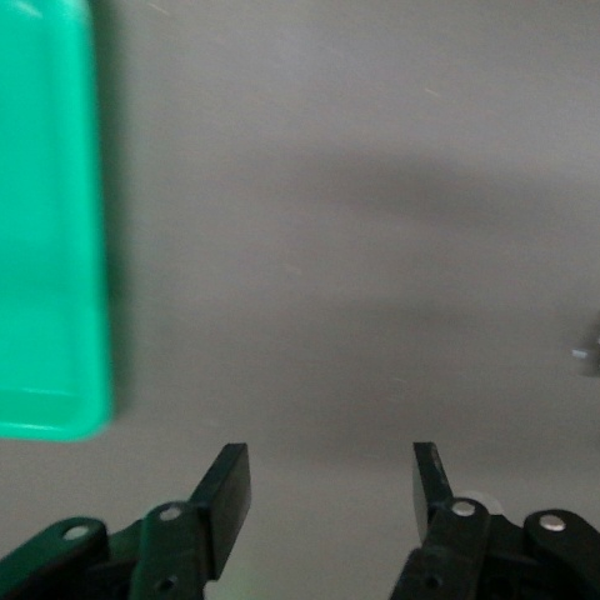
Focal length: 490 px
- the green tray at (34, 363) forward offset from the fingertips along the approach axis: 8 inches.
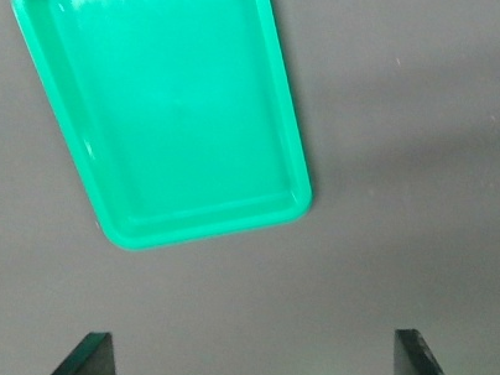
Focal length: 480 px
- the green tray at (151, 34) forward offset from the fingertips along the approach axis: 15 inches.
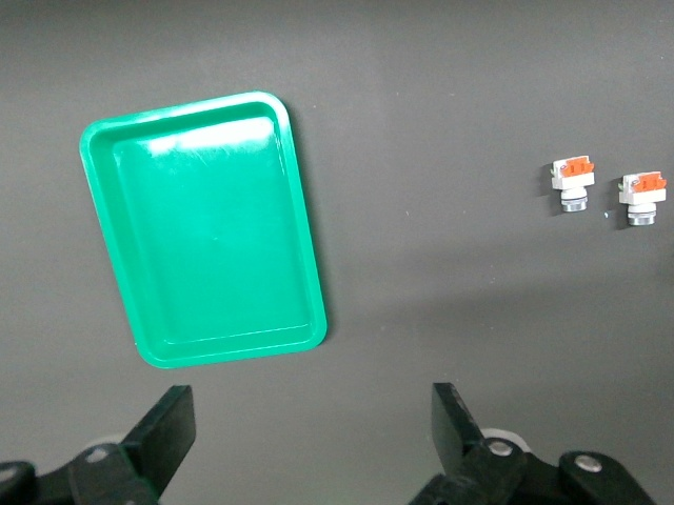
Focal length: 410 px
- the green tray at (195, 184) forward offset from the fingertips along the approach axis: 15 inches.
